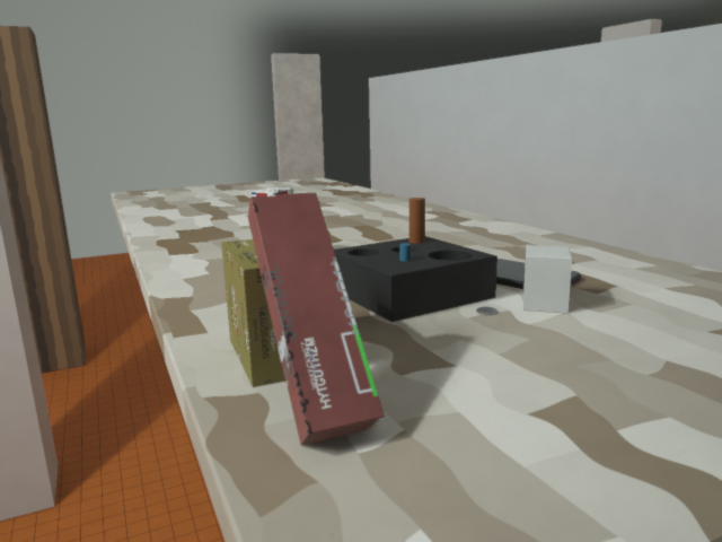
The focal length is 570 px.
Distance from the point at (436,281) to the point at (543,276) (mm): 95 mm
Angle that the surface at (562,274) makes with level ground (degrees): 90 degrees
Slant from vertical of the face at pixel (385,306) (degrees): 0 degrees
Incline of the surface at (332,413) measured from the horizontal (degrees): 46 degrees
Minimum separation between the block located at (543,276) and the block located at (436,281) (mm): 26 mm
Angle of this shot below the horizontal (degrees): 15 degrees
